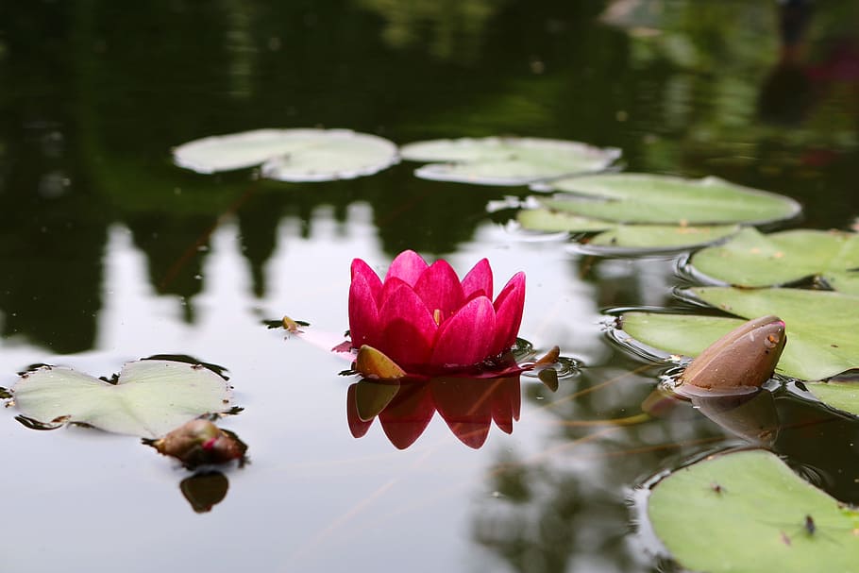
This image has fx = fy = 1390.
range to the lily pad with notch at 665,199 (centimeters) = 95
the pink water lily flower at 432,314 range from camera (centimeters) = 72
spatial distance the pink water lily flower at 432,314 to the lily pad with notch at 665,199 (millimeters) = 293
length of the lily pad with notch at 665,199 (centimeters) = 18
